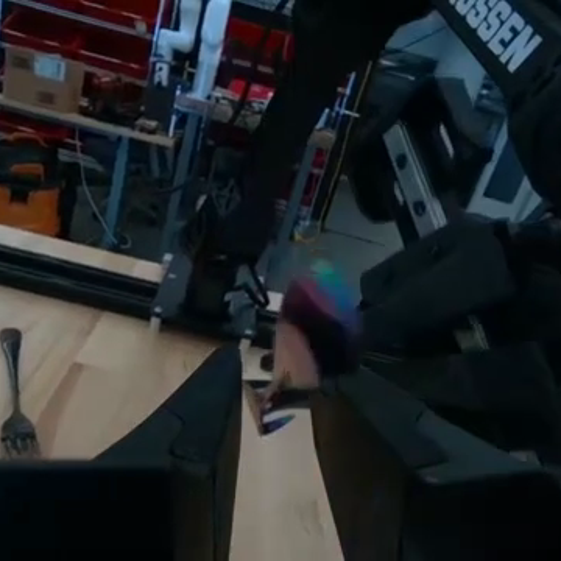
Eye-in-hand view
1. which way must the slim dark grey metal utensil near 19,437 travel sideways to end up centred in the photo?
right
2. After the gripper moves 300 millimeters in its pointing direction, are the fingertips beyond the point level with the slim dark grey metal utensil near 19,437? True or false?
true
